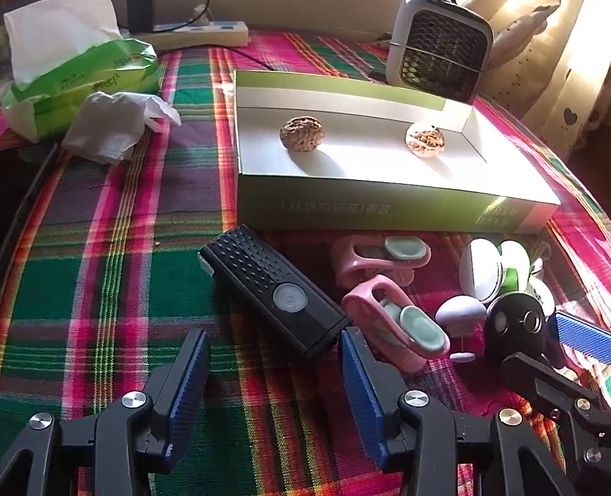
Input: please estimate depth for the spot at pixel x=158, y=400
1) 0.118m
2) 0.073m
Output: 2) 0.073m
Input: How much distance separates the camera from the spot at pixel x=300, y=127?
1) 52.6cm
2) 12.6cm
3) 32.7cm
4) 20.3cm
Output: 4) 20.3cm
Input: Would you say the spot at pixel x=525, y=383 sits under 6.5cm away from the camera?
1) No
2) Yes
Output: 1) No
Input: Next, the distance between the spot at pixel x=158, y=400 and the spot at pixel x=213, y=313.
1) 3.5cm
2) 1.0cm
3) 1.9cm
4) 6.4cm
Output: 4) 6.4cm
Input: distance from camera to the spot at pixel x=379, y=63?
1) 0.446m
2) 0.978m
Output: 1) 0.446m
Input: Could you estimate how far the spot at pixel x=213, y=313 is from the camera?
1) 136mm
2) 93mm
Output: 1) 136mm
